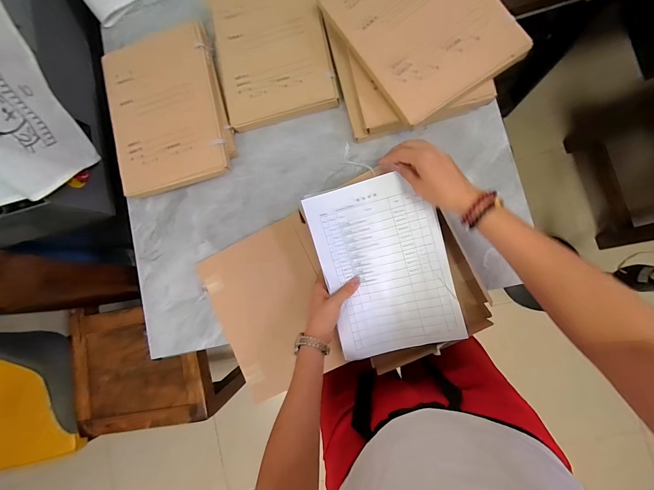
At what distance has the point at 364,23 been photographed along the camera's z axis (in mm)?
508

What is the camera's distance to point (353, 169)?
1.944 ft

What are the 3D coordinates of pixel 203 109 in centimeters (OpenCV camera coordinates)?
(-24.1, -26.6, 57.4)

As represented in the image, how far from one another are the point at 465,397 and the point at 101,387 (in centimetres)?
119.6

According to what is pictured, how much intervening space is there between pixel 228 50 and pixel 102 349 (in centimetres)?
106.1

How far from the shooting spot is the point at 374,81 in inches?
20.81

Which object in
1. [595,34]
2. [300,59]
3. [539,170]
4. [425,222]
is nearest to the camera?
[425,222]

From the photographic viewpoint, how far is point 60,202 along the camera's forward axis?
63.8 centimetres

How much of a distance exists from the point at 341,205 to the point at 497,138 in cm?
33.0

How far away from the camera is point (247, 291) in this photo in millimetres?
610

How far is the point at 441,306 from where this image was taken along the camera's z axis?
19.24 inches

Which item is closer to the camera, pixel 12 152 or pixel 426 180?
pixel 426 180

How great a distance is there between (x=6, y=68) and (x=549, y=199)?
1.782 meters

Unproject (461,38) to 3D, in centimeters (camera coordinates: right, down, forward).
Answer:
(22.0, -33.8, 48.0)

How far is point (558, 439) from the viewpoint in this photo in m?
0.563

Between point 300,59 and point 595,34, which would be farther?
point 595,34

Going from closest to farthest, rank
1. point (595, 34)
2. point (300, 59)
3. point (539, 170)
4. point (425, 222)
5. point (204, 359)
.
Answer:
point (425, 222) → point (300, 59) → point (204, 359) → point (539, 170) → point (595, 34)

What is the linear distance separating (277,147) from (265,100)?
0.094 meters

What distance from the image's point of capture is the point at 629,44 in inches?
56.08

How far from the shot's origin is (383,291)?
0.518m

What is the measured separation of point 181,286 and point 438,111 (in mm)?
615

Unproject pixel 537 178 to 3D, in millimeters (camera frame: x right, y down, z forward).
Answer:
(985, -309, 1374)

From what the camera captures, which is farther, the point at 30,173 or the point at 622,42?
the point at 622,42
